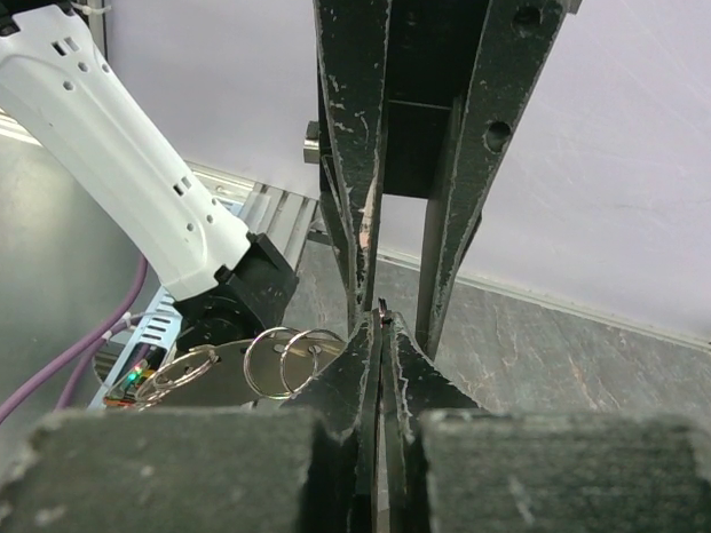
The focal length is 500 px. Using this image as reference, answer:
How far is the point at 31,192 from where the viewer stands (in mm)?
576

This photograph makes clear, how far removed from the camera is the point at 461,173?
0.494ft

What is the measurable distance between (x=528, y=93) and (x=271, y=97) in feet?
1.732

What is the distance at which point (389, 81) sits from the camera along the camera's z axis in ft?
0.499

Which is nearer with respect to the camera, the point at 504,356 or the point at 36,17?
the point at 36,17

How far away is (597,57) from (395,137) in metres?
0.487

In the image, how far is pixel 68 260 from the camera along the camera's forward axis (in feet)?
1.717

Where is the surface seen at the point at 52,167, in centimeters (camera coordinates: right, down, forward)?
(-36.1, -11.8, 61.2)

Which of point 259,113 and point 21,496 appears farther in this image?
point 259,113

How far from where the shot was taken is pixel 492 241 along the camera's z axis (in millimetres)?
722

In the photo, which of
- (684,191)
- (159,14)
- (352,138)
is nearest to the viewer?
(352,138)

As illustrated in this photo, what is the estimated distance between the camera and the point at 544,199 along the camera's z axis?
66.5 centimetres

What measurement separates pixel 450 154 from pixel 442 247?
0.029 metres

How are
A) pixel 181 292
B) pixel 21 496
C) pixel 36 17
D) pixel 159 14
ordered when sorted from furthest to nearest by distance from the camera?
pixel 159 14 > pixel 181 292 > pixel 36 17 > pixel 21 496

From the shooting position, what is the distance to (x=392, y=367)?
0.099 metres

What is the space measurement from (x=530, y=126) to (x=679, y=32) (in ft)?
0.589

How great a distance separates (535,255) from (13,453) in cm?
64.8

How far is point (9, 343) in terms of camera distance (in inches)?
17.45

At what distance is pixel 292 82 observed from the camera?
605 millimetres

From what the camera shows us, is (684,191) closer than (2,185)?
No

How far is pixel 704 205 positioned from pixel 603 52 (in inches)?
10.72

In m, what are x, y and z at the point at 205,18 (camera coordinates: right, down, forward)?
(-0.168, -0.280, 0.567)

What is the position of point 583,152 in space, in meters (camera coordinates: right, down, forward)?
(0.292, -0.146, 0.613)
